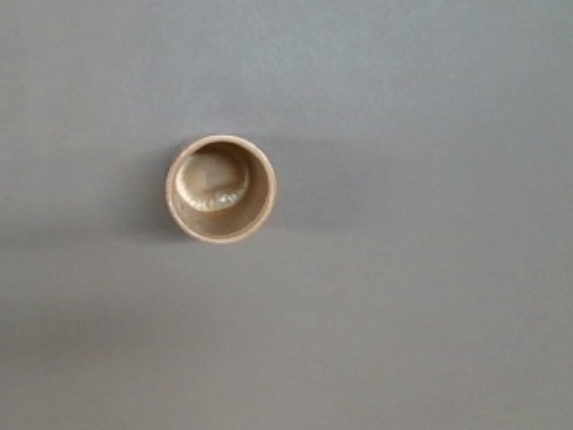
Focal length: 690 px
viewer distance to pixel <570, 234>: 68.4cm
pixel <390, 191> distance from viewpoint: 65.3cm
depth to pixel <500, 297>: 68.4cm
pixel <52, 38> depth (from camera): 58.7cm
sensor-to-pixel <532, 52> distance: 65.2cm
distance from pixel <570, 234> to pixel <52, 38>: 50.8cm
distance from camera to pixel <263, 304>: 65.3cm
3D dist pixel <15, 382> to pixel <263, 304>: 24.9cm
